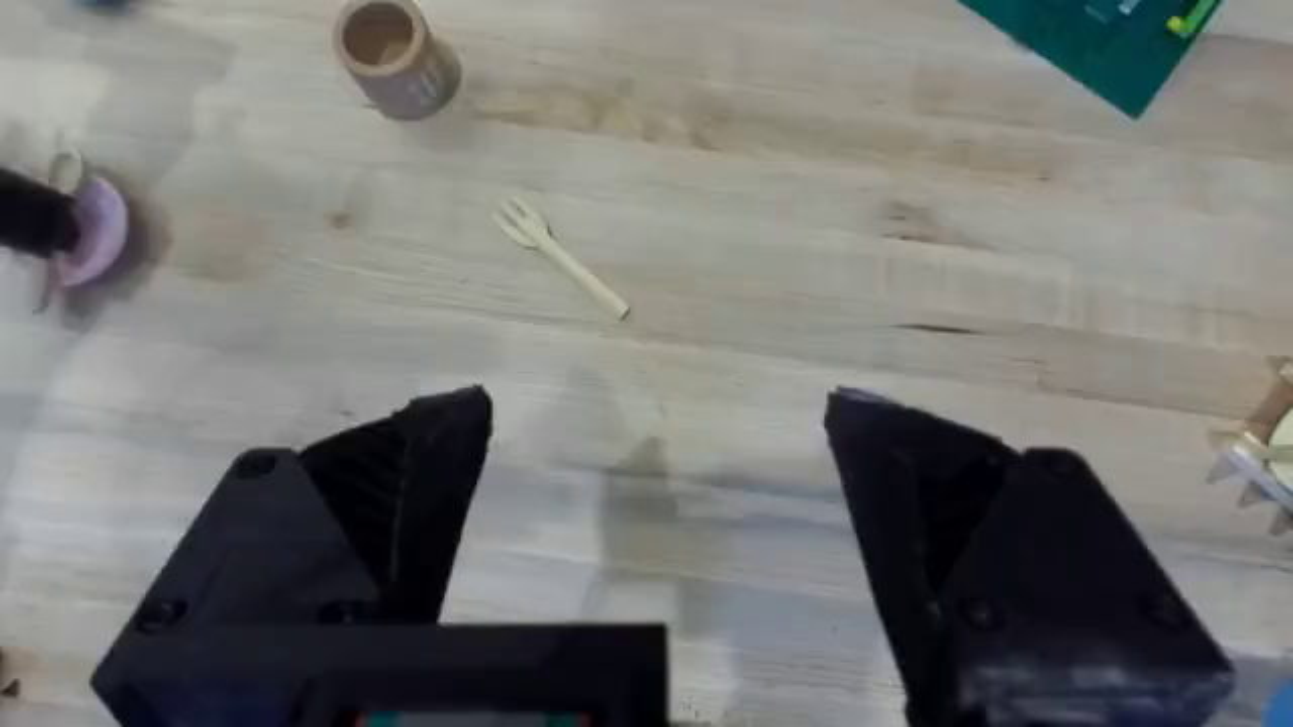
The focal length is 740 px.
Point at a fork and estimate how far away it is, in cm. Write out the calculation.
Position in the image: (518, 219)
Edge pixels: (503, 203), (617, 318)
Apparent span = √((617 − 503)² + (318 − 203)²) = 162 px
Real span ≈ 11.0 cm
Depth = focal length × real span / apparent span = 740 × 11.0 / 162 = 50.2 cm
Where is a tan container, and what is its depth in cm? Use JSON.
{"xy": [401, 63], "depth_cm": 45.4}
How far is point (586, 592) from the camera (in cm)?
46.2
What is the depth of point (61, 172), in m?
0.501
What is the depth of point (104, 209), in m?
0.490
